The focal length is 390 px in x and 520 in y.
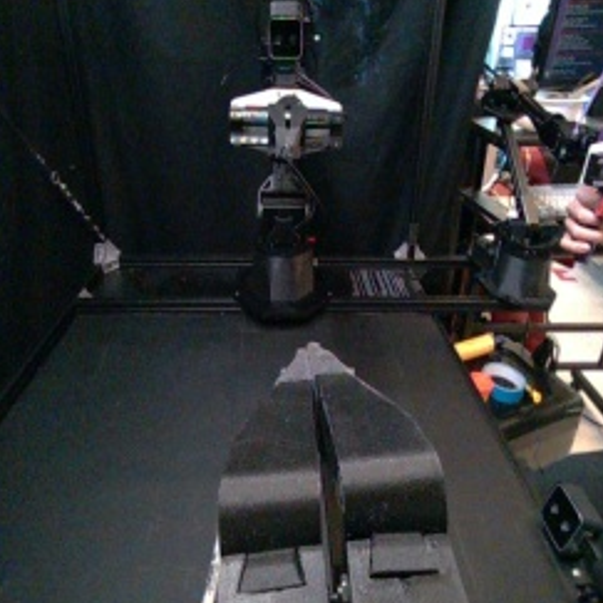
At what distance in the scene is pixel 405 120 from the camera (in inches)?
34.67

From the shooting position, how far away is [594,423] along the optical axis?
1.330 meters

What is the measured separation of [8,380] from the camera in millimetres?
589

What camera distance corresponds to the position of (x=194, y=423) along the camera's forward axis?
1.824ft

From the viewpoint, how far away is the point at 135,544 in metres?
0.420

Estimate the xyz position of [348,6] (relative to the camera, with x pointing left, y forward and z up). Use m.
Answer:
(-0.098, 0.807, 0.460)

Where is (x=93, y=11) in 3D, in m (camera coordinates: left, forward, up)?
(0.410, 0.758, 0.428)

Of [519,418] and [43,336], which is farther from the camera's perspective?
[519,418]

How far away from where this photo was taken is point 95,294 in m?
0.810

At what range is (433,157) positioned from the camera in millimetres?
953

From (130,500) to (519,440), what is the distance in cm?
78.6

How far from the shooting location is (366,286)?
877mm

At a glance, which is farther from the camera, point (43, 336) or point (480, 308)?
point (480, 308)

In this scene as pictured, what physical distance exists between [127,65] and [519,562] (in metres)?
0.924

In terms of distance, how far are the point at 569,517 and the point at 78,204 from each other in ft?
2.917

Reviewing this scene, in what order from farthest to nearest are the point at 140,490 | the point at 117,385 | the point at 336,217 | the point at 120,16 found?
1. the point at 336,217
2. the point at 120,16
3. the point at 117,385
4. the point at 140,490

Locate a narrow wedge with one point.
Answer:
(313, 366)

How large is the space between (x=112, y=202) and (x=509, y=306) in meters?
0.885
